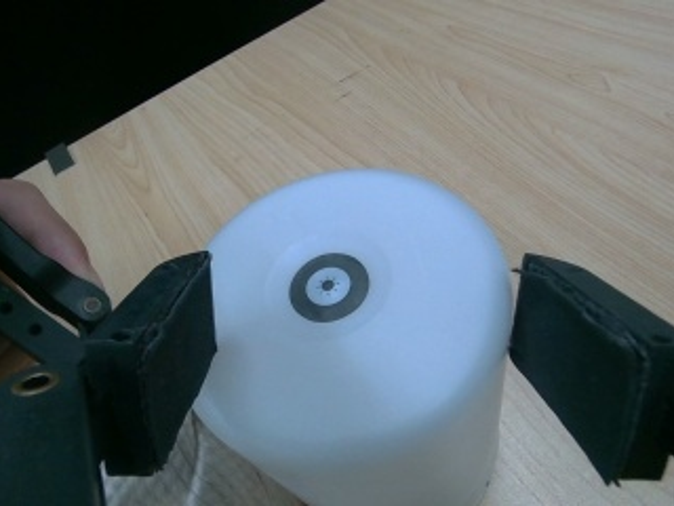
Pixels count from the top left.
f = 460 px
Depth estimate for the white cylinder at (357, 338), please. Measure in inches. Approx. 3.4 in
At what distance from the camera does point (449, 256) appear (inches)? Approx. 3.8 in
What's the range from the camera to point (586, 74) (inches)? Approx. 12.5 in
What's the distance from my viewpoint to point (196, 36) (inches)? Approx. 21.5 in
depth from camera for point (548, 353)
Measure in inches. Approx. 3.3 in
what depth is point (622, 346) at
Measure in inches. Approx. 2.6 in
